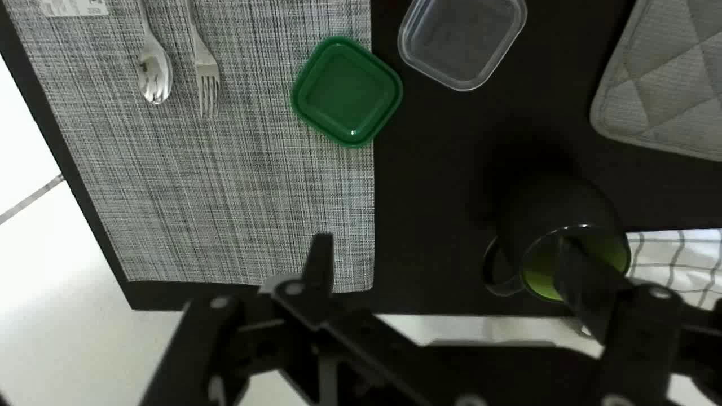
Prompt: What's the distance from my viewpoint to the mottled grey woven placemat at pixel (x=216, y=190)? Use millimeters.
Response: 468 mm

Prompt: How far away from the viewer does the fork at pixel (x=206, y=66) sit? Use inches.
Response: 15.4 in

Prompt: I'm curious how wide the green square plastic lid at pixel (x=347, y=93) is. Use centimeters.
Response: 9.1 cm

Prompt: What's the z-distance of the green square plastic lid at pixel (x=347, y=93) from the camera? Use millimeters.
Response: 391 mm

